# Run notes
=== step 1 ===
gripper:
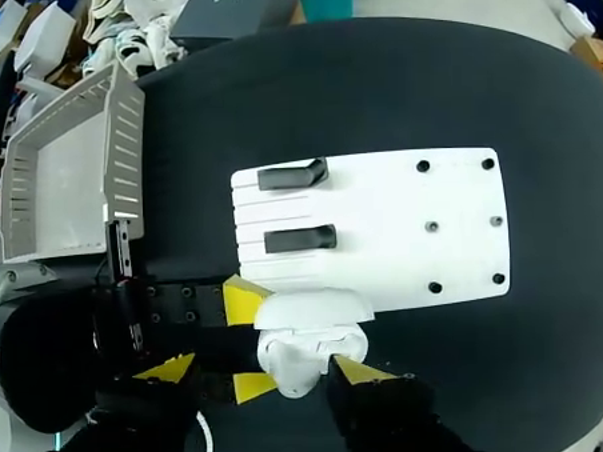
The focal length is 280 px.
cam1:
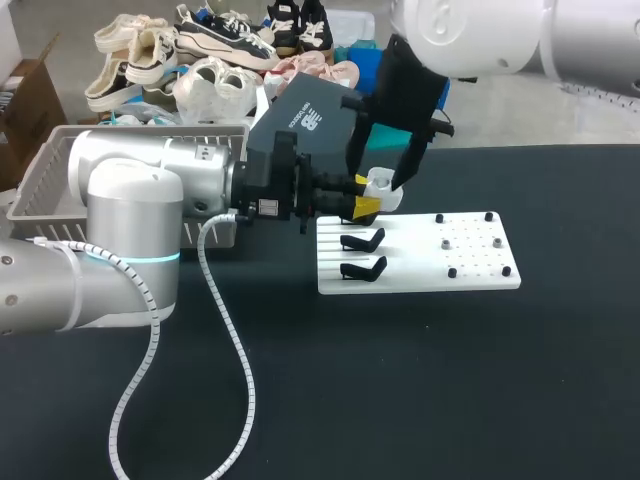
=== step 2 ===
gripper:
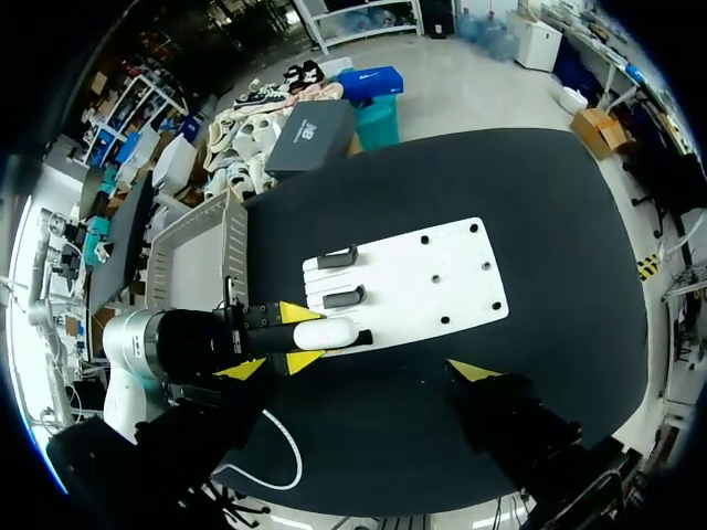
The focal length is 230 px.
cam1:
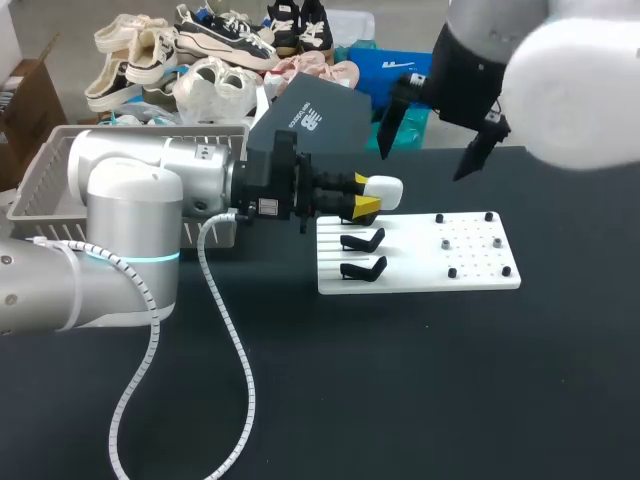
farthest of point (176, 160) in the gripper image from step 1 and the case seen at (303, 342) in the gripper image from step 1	Point (176, 160) in the gripper image from step 1.
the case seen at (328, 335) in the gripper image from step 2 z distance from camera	7 in.
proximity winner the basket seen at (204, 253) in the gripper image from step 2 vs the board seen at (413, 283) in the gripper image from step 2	The board.
